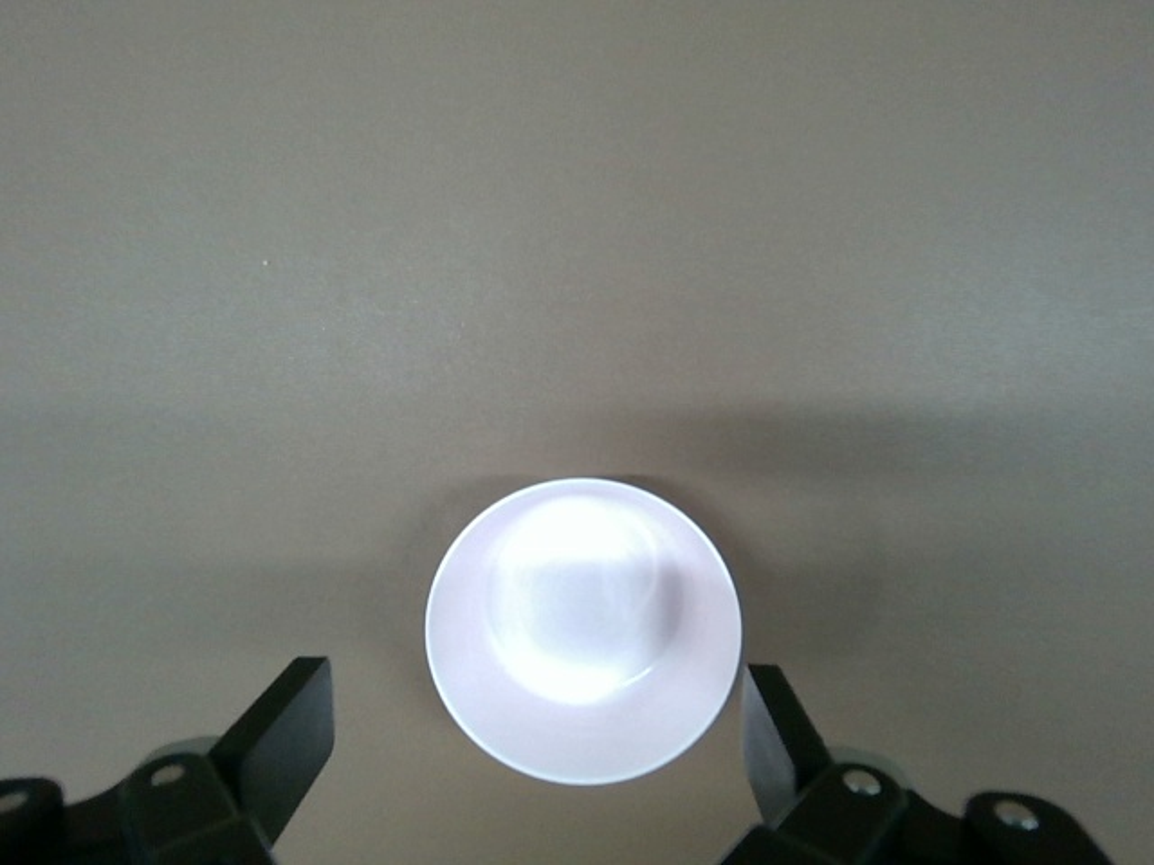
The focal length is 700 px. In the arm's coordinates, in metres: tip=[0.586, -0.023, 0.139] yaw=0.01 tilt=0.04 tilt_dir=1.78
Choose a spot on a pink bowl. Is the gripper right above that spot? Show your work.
Pink bowl: pixel (581, 631)
Spot straight below the gripper: (562, 569)
Gap right in the image ≈ 0.008 m
Gap up in the image ≈ -0.028 m
Image right, in the arm's axes = (cos(yaw), sin(yaw)) = (cos(0.01), sin(0.01)) = (1.000, 0.010)
Image up, in the arm's axes = (-sin(yaw), cos(yaw)) = (-0.010, 1.000)
Move = gap right × image right + gap up × image up = 0.008 × (1.000, 0.010) + (-0.028) × (-0.010, 1.000) = (0.008, -0.028) m
Target = tip + move = (0.586, -0.023) + (0.008, -0.028) = (0.594, -0.051) m
Distance to move = √(0.008² + (-0.028)²) = 0.029 m
Lined up (within 0.02 m)? 0.029 ≥ 0.02, so no
